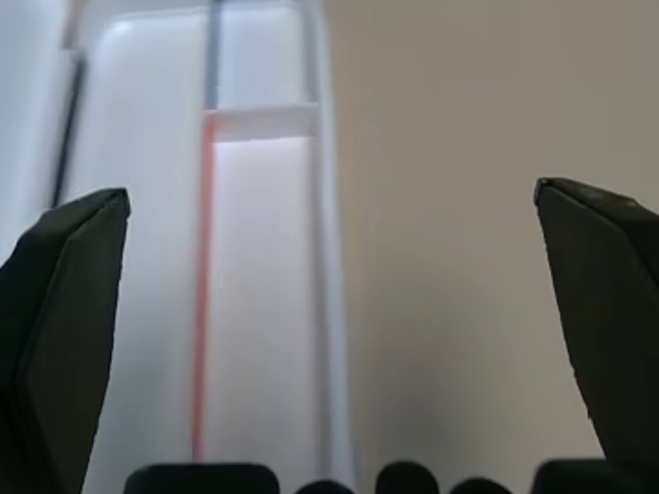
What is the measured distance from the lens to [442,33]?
255mm

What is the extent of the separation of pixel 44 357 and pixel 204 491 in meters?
0.029

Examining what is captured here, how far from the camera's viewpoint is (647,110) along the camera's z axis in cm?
23.7

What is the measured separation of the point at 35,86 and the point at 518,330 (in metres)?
0.169

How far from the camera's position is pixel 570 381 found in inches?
7.74

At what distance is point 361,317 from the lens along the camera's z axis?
8.05 inches

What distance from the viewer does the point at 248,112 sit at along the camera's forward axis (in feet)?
0.772

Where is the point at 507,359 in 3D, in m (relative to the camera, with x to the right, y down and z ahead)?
(0.048, 0.030, 0.200)

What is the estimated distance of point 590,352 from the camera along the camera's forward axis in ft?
0.352

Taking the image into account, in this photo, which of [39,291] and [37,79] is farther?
[37,79]

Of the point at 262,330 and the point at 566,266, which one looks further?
the point at 262,330

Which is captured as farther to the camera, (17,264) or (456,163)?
(456,163)

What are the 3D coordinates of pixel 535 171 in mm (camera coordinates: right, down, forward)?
(64, -24, 226)

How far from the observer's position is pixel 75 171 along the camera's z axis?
231 mm

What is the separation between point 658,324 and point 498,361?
114mm

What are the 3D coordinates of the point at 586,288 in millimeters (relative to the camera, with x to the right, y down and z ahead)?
(37, 6, 108)

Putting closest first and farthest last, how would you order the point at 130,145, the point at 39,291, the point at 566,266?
1. the point at 39,291
2. the point at 566,266
3. the point at 130,145

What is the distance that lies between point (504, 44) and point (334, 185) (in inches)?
3.28

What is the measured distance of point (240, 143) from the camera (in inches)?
9.29

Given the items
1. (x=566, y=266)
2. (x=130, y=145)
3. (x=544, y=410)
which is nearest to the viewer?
(x=566, y=266)

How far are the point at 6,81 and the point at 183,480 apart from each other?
7.53 inches

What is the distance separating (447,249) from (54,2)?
0.161 metres

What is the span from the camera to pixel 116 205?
0.114m
